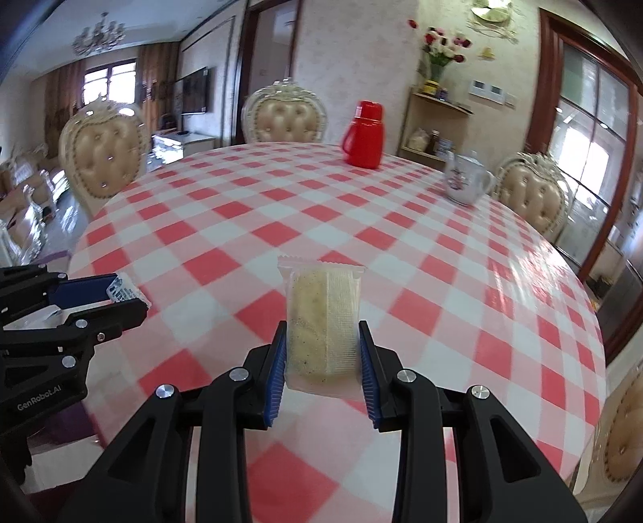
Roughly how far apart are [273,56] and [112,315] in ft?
10.978

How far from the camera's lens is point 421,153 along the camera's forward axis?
129.0 centimetres

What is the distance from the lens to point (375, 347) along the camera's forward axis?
0.328ft

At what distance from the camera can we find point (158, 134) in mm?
3218

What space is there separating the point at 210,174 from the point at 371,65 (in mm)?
1300

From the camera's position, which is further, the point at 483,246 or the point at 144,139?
the point at 144,139

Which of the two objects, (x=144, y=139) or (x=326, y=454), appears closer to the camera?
(x=326, y=454)

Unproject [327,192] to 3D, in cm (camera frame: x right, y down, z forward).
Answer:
(1.0, -16.4, 52.6)

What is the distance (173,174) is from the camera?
0.542 m

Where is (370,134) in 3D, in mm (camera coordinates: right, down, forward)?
(155, -428, 710)

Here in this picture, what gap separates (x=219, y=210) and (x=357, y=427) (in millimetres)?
382

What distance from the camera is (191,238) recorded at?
0.316m

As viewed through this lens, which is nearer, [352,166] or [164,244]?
[164,244]

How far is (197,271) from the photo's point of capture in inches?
10.42

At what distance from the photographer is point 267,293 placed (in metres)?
0.255

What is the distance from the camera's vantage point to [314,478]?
0.391 feet

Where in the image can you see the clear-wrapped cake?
(324, 322)

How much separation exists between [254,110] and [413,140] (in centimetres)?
95.3
